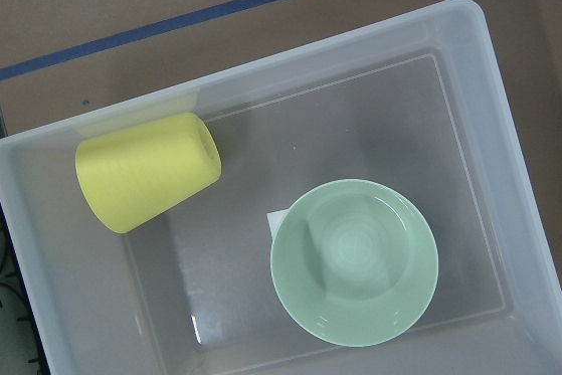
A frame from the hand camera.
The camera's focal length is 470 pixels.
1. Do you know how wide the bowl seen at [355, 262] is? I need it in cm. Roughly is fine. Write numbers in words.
twelve centimetres
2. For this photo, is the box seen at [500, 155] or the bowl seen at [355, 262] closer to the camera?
the box
